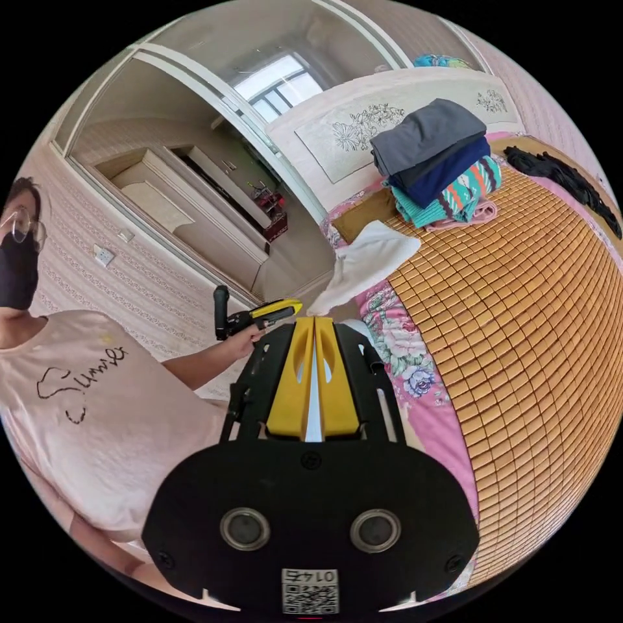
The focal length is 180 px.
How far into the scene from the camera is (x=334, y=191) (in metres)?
0.917

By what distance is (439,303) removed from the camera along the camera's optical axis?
34.4cm

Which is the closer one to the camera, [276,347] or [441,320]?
[276,347]

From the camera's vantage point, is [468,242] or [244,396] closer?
[244,396]

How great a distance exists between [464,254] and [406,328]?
0.911ft

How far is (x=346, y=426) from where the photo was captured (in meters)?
0.058

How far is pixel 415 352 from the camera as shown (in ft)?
1.040

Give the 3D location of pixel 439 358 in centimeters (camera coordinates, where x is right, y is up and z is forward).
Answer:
(23.4, -7.6, 28.2)

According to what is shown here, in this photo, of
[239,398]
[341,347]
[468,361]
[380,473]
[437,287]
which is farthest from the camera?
[437,287]

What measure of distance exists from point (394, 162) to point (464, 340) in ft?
1.698

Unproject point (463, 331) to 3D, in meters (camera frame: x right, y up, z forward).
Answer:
(0.290, -0.027, 0.280)

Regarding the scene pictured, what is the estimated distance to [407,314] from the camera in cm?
37.7

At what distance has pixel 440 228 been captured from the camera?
45.2cm

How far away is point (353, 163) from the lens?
0.783 meters

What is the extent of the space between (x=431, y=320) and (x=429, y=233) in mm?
342

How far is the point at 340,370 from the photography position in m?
0.079

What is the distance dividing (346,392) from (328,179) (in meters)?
1.139

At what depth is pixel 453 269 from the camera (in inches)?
14.31

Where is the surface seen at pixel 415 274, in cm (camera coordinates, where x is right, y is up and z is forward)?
(27.3, 11.3, 42.9)

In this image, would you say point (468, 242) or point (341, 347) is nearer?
point (341, 347)

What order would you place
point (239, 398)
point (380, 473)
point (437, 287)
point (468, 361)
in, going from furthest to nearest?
point (437, 287) > point (468, 361) > point (239, 398) > point (380, 473)

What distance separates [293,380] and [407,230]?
27.23 inches

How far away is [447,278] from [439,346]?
182mm
